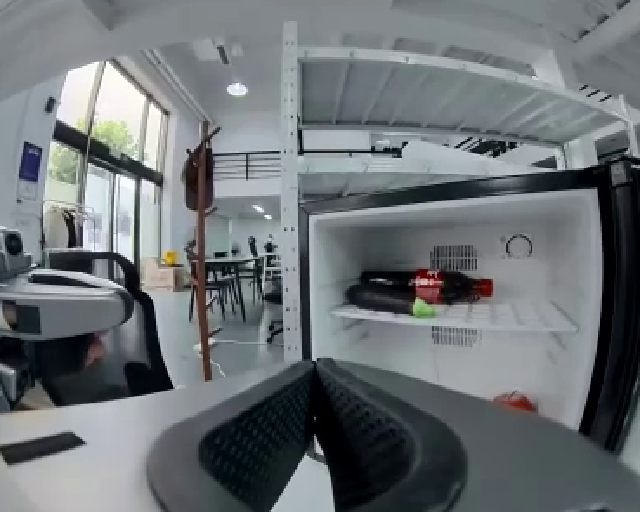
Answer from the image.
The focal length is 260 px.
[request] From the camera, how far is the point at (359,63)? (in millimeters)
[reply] approx. 787 mm
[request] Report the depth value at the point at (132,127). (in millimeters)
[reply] approx. 4201 mm
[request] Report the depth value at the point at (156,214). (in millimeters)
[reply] approx. 5354 mm
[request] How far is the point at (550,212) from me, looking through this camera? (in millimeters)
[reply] approx. 276 mm
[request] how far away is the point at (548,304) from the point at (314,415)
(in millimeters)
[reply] approx. 460 mm
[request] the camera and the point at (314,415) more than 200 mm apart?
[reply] nope
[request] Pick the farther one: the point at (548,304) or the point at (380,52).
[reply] the point at (380,52)
